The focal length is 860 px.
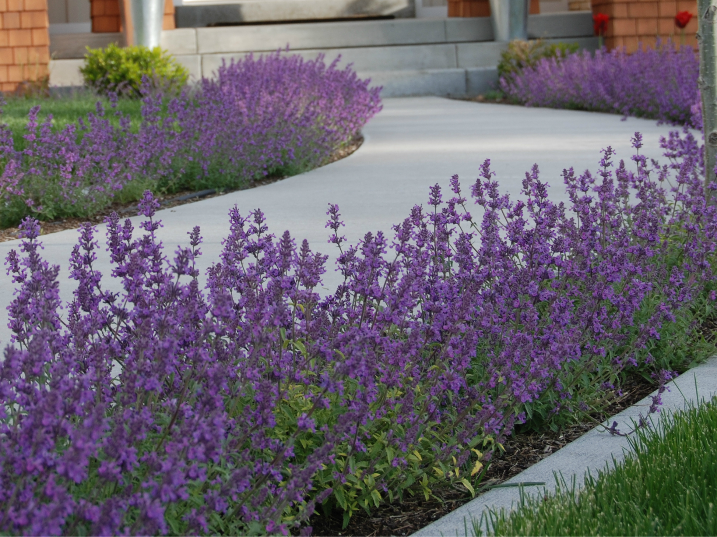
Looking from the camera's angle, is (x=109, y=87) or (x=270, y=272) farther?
(x=109, y=87)

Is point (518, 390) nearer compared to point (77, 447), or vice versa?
point (77, 447)

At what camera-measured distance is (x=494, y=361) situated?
8.65ft

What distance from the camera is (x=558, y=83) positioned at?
44.3ft

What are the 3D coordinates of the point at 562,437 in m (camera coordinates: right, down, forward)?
(0.65, 0.54, 2.76)

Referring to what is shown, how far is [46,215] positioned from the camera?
5.67 metres

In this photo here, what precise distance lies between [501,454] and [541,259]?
28.5 inches

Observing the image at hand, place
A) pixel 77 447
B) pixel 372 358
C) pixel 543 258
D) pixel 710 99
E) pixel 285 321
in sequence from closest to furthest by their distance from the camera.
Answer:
pixel 77 447 → pixel 372 358 → pixel 285 321 → pixel 543 258 → pixel 710 99

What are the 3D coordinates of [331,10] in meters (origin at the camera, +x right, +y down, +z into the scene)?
(-0.57, -5.36, 17.91)

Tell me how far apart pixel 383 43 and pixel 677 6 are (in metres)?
5.67

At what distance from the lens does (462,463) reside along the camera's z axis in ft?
7.60

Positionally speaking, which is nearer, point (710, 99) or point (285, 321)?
point (285, 321)

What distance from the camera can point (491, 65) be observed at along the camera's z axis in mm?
16953

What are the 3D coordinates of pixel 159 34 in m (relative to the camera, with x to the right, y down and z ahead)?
(-3.47, -4.08, 15.05)

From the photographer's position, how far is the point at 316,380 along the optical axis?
2490 millimetres

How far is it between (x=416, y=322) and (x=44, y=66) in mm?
13994

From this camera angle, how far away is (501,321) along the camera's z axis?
2.91m

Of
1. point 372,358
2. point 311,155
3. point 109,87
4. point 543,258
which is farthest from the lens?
point 109,87

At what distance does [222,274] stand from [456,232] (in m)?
2.46

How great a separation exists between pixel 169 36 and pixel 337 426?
15.6 meters

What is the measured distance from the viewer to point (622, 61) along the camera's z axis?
12586mm

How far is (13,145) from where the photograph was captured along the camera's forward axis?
20.2 feet

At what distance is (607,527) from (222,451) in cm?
88
